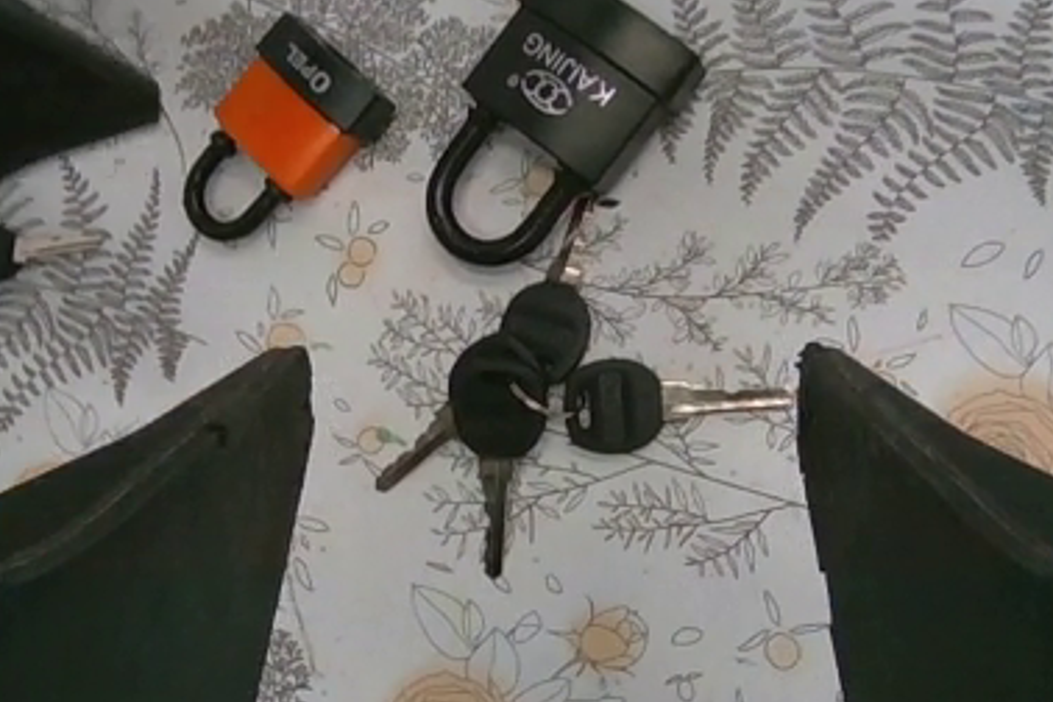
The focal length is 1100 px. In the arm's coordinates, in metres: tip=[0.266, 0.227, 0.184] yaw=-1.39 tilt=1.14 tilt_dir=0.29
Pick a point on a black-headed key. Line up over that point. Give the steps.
Black-headed key: at (619, 402)
Going straight down, the gripper lands at: (700, 451)
Error right in the picture ~ -0.022 m
Error up in the picture ~ 0.013 m
Picture right, in the arm's axes = (cos(yaw), sin(yaw)) = (cos(-1.39), sin(-1.39)) = (0.180, -0.984)
Picture up, in the arm's axes = (-sin(yaw), cos(yaw)) = (0.984, 0.180)
Move = error right * picture right + error up * picture up = -0.022 * (0.180, -0.984) + 0.013 * (0.984, 0.180) = (0.009, 0.024) m
Goal = tip + move = (0.266, 0.227) + (0.009, 0.024) = (0.275, 0.251) m
Distance to move = sqrt(0.009**2 + 0.024**2) = 0.026 m
Lined up already (within 0.02 m)? 0.026 >= 0.02, so no
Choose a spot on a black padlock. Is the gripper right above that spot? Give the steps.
Black padlock: at (580, 71)
Going straight down, the gripper lands at: (700, 451)
Error right in the picture ~ -0.028 m
Error up in the picture ~ 0.105 m
Picture right, in the arm's axes = (cos(yaw), sin(yaw)) = (cos(-1.39), sin(-1.39)) = (0.180, -0.984)
Picture up, in the arm's axes = (-sin(yaw), cos(yaw)) = (0.984, 0.180)
Move = error right * picture right + error up * picture up = -0.028 * (0.180, -0.984) + 0.105 * (0.984, 0.180) = (0.098, 0.046) m
Goal = tip + move = (0.266, 0.227) + (0.098, 0.046) = (0.364, 0.273) m
Distance to move = sqrt(0.098**2 + 0.046**2) = 0.108 m
Lined up (within 0.02 m)? 0.108 >= 0.02, so no
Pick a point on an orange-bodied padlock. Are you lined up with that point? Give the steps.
Orange-bodied padlock: at (302, 110)
Going straight down, the gripper lands at: (700, 451)
Error right in the picture ~ -0.115 m
Error up in the picture ~ 0.102 m
Picture right, in the arm's axes = (cos(yaw), sin(yaw)) = (cos(-1.39), sin(-1.39)) = (0.180, -0.984)
Picture up, in the arm's axes = (-sin(yaw), cos(yaw)) = (0.984, 0.180)
Move = error right * picture right + error up * picture up = -0.115 * (0.180, -0.984) + 0.102 * (0.984, 0.180) = (0.080, 0.132) m
Goal = tip + move = (0.266, 0.227) + (0.080, 0.132) = (0.346, 0.359) m
Distance to move = sqrt(0.080**2 + 0.132**2) = 0.154 m
Lined up (within 0.02 m)? 0.154 >= 0.02, so no
